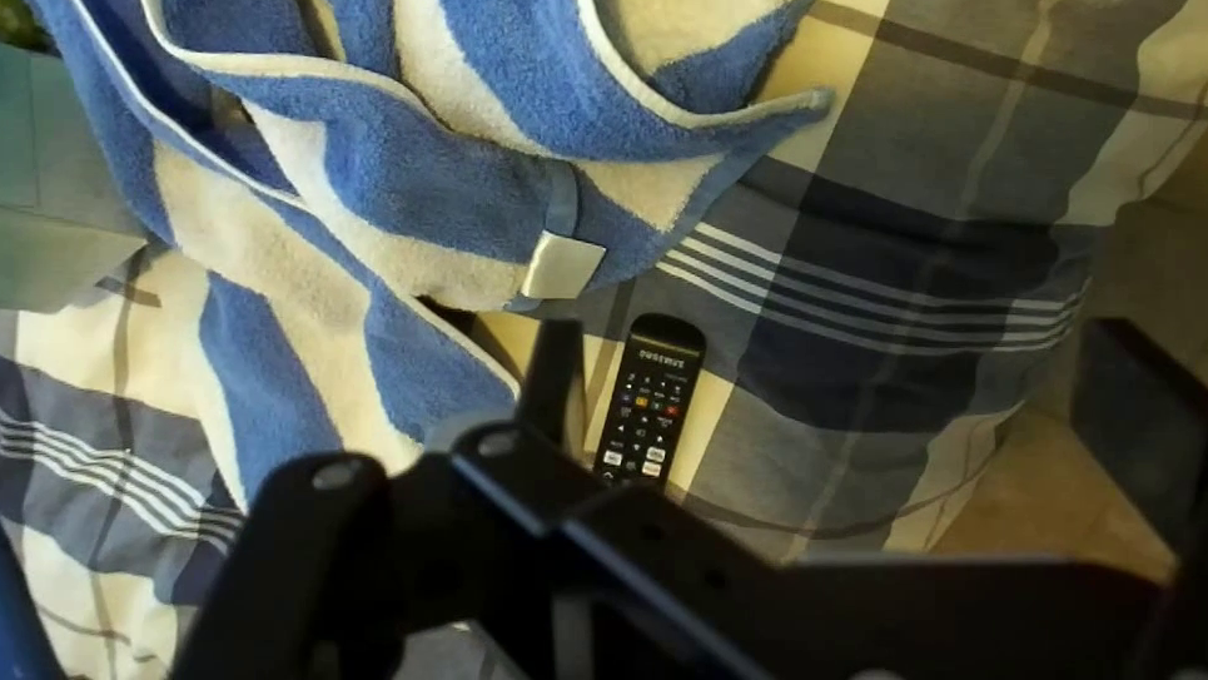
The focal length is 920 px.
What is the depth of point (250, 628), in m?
0.084
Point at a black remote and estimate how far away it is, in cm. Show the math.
Location: (662, 352)
Edge pixels: (612, 390), (686, 413)
Apparent span = √((686 − 612)² + (413 − 390)²) = 77 px
Real span ≈ 4.4 cm
Distance from the camera = focal length × real span / apparent span = 920 × 4.4 / 77 = 52.6 cm
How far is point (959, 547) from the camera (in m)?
1.300
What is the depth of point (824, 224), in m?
0.468
